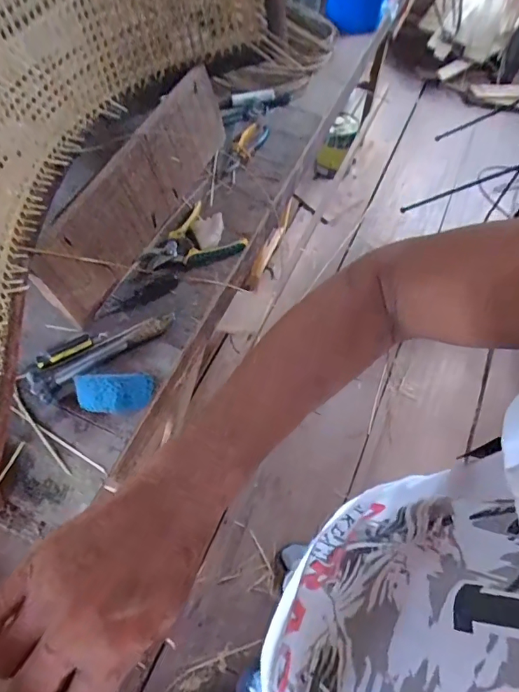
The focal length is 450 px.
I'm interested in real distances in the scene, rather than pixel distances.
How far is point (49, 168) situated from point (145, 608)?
0.66m

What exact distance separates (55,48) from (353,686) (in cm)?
81.3

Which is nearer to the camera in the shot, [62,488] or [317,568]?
[317,568]

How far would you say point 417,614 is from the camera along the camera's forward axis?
251 millimetres

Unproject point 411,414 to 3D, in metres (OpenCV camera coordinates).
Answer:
(0.477, 0.214, 1.407)

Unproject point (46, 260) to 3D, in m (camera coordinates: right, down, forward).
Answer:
(-0.298, -0.120, 0.630)

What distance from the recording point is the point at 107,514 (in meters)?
0.26

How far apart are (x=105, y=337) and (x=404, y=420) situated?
1014mm

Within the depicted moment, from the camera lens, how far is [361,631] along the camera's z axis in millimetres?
280

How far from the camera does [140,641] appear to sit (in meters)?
0.23

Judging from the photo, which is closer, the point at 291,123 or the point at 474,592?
the point at 474,592

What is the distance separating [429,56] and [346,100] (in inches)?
31.80

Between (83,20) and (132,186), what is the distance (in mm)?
249

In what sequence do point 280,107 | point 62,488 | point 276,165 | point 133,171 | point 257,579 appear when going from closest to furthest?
1. point 62,488
2. point 133,171
3. point 276,165
4. point 280,107
5. point 257,579

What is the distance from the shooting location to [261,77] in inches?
38.25

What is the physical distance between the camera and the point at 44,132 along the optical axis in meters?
0.66

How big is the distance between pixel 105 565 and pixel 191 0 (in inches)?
34.67

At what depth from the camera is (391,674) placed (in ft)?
0.79

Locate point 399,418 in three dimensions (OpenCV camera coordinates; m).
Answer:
(0.438, 0.227, 1.405)

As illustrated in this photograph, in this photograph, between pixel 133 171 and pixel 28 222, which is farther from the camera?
pixel 133 171

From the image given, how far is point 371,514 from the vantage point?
0.42 metres

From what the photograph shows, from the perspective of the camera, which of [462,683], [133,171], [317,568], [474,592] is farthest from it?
[133,171]

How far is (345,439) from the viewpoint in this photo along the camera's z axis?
1370mm
